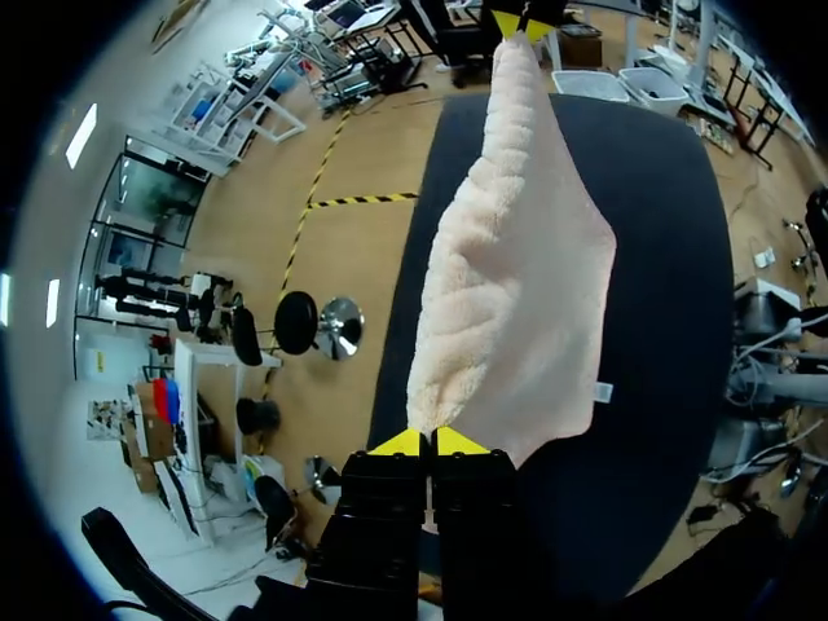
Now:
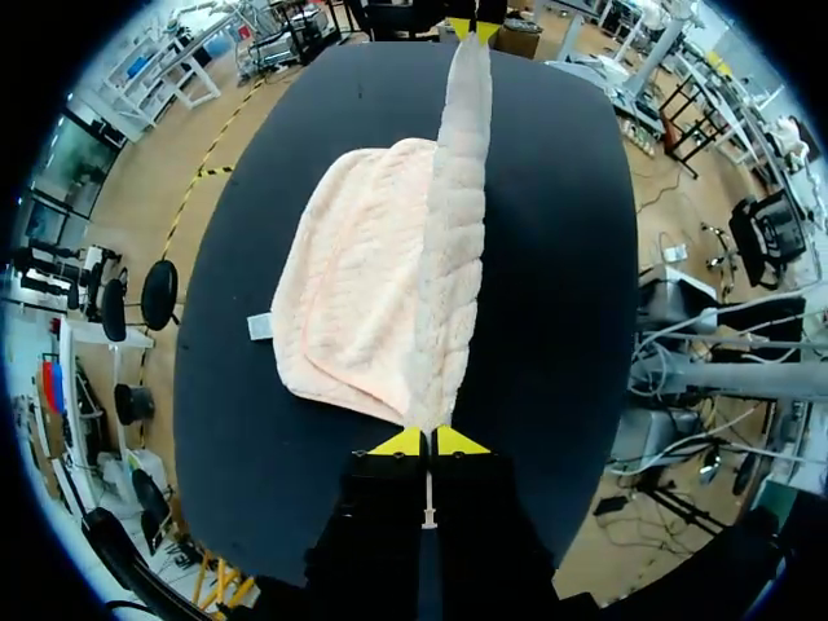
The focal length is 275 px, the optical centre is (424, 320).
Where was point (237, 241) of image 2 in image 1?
hidden
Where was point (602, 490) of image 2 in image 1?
[696, 499]
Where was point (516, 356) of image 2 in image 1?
[658, 387]
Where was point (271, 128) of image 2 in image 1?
[439, 192]
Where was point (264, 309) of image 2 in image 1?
hidden
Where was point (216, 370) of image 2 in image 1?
hidden
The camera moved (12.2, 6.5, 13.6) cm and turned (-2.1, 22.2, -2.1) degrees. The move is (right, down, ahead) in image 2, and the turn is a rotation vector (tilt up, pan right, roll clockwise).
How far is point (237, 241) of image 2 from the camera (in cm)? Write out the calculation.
Match in image 1: hidden, so can't triangulate
Depth by eye ≈ 32.5 cm
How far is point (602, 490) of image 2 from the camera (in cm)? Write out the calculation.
Match in image 1: (696, 499)
Lens distortion: too large to triangulate
Depth by eye ≈ 83.3 cm
